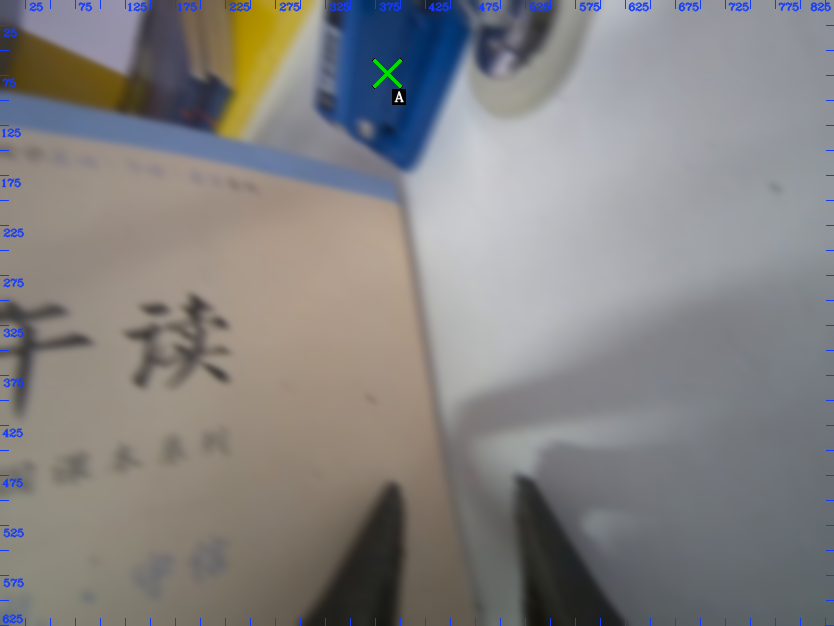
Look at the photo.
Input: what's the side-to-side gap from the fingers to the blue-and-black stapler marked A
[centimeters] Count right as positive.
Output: -2.6
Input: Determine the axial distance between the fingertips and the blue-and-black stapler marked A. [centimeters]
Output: 8.6
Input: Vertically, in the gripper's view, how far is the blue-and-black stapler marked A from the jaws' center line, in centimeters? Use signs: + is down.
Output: -9.9
